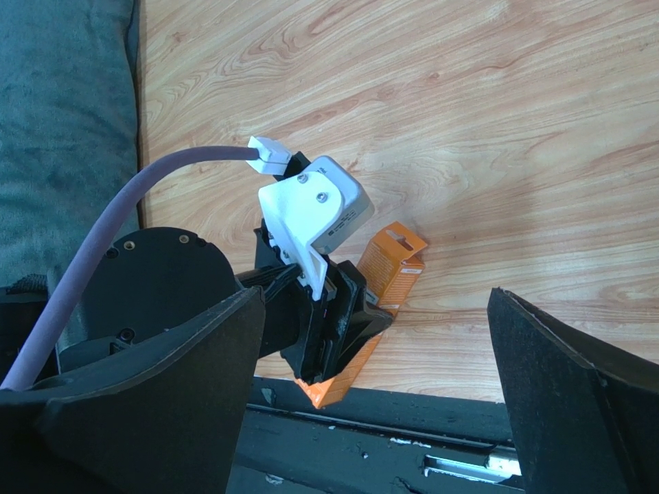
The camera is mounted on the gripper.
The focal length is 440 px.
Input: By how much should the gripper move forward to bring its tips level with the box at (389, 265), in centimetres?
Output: 12.6 cm
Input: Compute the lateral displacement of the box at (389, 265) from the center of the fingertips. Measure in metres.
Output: Right by 0.011 m
